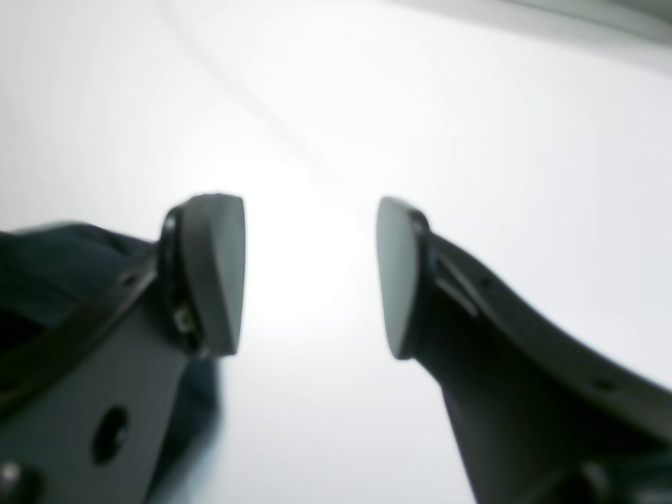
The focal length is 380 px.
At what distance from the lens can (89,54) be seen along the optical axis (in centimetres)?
36.5

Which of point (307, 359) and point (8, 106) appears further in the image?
point (8, 106)

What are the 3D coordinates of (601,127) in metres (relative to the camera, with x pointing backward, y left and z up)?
(-0.366, -0.242, 0.114)

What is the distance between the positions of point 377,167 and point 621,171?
0.20 m

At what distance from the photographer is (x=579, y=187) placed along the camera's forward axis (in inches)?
12.47

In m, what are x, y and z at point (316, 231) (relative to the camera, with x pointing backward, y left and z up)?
(-0.267, 0.015, 0.014)

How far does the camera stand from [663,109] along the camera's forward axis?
15.42 inches

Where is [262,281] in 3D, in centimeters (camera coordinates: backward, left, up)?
(-24.2, 4.7, -1.9)

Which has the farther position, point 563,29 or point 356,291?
point 563,29

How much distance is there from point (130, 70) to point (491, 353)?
0.41 metres

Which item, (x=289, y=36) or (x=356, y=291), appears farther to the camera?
(x=289, y=36)

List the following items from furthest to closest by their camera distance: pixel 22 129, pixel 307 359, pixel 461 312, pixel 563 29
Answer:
pixel 563 29 → pixel 22 129 → pixel 307 359 → pixel 461 312

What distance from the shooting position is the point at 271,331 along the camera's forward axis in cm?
22.4

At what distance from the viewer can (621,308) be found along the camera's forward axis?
0.26 m

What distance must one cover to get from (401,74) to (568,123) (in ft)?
0.53

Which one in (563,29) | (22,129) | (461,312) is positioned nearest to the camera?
(461,312)

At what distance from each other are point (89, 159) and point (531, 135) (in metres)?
0.37

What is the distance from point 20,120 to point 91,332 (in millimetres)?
357

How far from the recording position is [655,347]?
245 millimetres

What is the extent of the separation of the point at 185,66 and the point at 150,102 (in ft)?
0.20

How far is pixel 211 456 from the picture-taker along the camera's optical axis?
18.5 cm

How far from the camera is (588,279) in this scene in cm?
26.8

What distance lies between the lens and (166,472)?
17.9 cm
